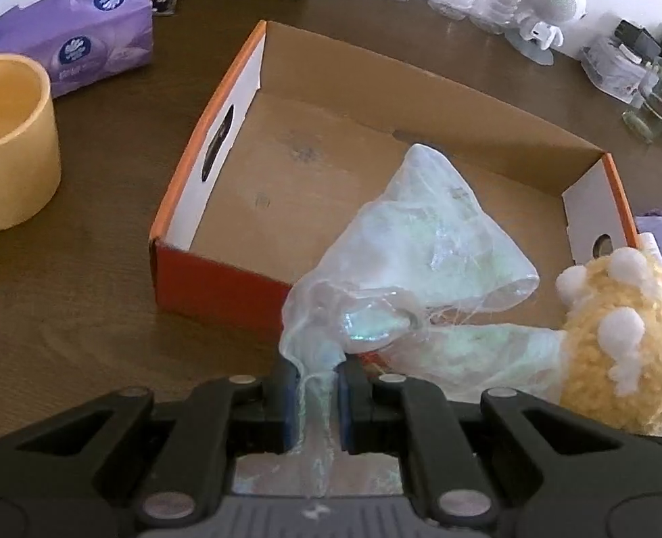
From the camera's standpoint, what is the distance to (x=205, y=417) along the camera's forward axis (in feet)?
0.272

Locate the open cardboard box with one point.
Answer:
[228,118]

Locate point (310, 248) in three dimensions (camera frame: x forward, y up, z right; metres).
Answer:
(0.348, 0.014, -0.014)

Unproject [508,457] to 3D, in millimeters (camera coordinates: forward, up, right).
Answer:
(78, -32, 30)

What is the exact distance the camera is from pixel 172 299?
281 mm

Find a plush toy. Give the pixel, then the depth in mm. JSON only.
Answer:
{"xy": [621, 334], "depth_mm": 159}

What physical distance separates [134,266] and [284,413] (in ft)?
0.792

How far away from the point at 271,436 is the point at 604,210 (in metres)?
0.401

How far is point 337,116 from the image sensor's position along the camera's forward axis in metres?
0.427

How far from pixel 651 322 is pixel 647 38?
671 millimetres

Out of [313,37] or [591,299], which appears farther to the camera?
[313,37]

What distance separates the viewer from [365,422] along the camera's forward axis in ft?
0.313

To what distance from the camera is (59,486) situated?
0.193 feet

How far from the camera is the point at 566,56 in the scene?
0.685 m

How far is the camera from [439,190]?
173 millimetres

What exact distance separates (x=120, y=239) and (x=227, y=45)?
24.5 centimetres

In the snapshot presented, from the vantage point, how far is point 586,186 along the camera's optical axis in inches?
16.78

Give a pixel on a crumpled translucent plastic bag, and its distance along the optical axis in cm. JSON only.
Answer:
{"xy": [418, 246], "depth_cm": 16.1}

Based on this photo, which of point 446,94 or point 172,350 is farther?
point 446,94

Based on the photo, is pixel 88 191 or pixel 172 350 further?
pixel 88 191
